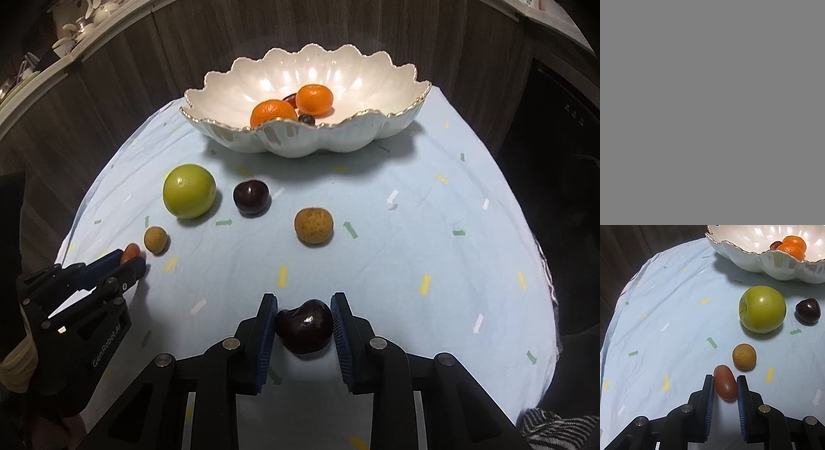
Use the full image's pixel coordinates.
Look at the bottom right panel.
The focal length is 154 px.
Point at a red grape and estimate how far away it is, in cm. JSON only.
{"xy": [725, 386], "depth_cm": 10.9}
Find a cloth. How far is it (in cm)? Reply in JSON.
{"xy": [677, 311], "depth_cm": 19.6}
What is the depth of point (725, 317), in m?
0.178
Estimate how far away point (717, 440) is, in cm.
10.6
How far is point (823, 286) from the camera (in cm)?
18.7
